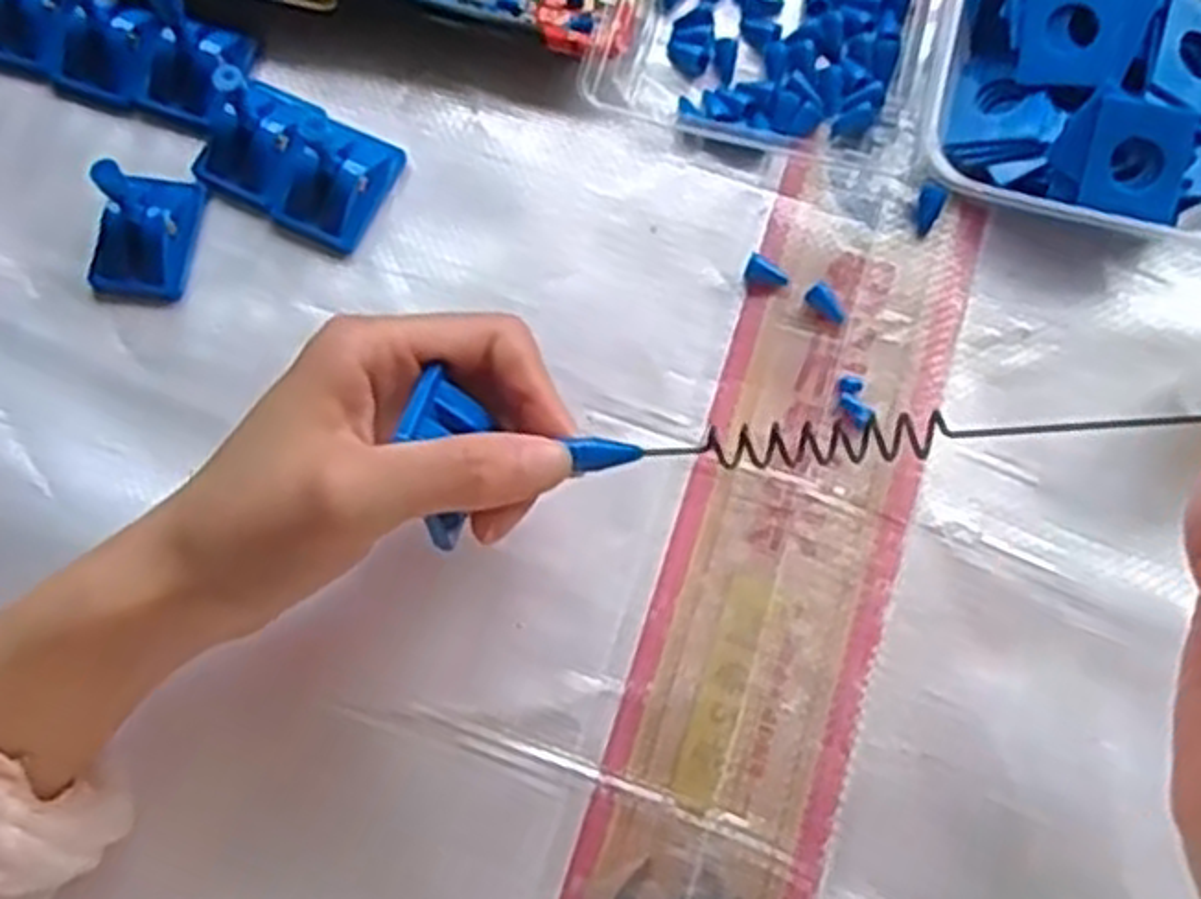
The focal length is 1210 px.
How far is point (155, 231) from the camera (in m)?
0.397
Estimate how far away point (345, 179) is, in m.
0.415
